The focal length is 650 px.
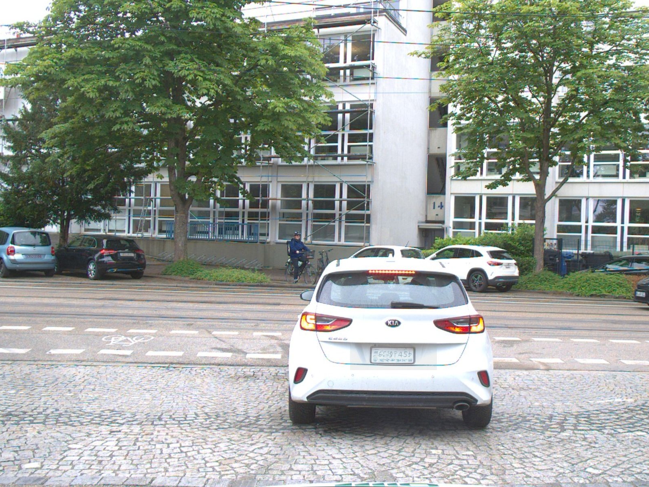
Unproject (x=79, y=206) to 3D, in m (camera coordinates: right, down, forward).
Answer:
(-10.21, -1.48, 27.77)

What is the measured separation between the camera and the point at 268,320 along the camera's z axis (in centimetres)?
1273

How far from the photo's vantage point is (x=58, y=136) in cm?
2345

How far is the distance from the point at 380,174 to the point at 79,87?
15019 millimetres

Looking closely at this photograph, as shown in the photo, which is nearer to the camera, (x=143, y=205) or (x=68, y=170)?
(x=68, y=170)

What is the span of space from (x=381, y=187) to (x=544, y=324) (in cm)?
1849

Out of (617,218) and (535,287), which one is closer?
(535,287)

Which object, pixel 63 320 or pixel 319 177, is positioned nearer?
pixel 63 320

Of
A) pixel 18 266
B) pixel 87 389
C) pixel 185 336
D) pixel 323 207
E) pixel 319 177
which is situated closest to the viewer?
pixel 87 389

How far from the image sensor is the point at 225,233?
3271 centimetres

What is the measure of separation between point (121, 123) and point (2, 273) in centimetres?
647

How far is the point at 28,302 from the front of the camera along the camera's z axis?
1466 cm

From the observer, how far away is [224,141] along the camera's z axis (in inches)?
1098

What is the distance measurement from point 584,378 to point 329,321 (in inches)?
182

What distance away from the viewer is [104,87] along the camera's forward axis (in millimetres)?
20283

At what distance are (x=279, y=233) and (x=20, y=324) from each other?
2190 cm

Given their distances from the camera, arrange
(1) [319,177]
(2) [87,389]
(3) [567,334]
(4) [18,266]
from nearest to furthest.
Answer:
(2) [87,389] → (3) [567,334] → (4) [18,266] → (1) [319,177]

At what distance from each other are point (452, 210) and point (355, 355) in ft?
106

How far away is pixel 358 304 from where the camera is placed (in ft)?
17.7

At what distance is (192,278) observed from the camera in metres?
22.7

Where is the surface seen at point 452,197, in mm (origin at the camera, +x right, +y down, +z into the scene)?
(7230, -2488, 36655)

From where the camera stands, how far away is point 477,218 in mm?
36048

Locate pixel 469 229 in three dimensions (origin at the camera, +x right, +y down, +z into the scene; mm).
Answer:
(8088, -722, 36255)
